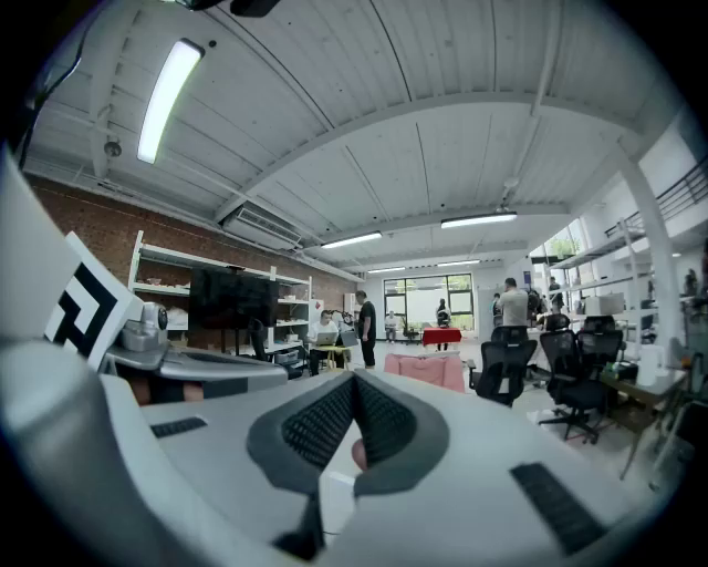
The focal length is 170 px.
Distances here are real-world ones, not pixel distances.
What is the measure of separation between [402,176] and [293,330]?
353.3 cm

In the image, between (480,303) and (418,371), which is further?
(480,303)

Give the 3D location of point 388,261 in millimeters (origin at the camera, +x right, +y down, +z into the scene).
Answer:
(947, -727, 4801)

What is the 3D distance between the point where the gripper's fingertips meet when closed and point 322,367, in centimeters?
339.6

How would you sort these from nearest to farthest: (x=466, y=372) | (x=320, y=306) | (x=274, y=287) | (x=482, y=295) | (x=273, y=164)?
(x=273, y=164)
(x=274, y=287)
(x=466, y=372)
(x=320, y=306)
(x=482, y=295)

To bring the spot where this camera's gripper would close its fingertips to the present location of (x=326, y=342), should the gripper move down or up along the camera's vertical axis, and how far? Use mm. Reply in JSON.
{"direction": "down", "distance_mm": 780}

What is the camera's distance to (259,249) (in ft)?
10.138

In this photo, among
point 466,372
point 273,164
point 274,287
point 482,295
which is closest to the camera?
point 273,164

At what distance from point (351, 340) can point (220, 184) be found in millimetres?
2721

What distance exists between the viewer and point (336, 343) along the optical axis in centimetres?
245.6

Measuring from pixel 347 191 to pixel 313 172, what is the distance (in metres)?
0.556

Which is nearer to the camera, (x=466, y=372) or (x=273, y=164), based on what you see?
(x=273, y=164)

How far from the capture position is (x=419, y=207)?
2483 millimetres

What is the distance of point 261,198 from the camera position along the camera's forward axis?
2.136m

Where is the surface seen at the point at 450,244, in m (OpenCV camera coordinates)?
(2.423, -1.095, 3.892)

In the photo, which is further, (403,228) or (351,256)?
(351,256)

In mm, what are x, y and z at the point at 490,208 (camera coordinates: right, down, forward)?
(2208, -1286, 2165)

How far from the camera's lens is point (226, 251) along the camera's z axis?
2.450 meters

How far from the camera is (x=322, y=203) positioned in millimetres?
2408

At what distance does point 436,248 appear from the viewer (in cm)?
424.1

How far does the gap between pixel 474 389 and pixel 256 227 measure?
11.932 feet

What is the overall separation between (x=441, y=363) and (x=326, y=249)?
12.540ft

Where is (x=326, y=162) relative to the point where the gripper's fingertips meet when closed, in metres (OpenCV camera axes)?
(-0.328, -1.465, 1.515)

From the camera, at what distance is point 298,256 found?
3.691 m

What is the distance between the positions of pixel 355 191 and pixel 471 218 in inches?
67.52

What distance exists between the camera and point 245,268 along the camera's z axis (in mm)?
2060

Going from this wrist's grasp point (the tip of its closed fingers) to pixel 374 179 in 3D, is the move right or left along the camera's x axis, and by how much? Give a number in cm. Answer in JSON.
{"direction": "right", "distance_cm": 23.7}
